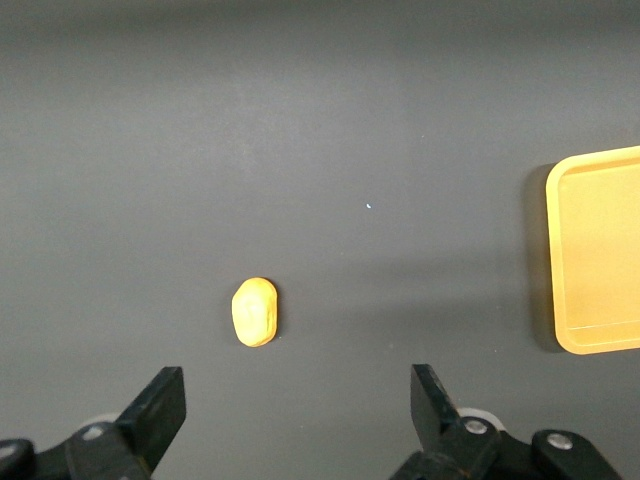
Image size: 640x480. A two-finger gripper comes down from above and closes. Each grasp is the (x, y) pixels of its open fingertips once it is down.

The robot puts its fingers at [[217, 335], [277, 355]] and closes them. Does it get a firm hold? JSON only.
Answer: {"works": false, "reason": "slips"}

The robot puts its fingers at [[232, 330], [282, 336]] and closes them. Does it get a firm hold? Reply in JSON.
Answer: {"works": true}

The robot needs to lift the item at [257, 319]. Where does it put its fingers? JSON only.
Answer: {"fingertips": [[229, 310], [283, 311]]}

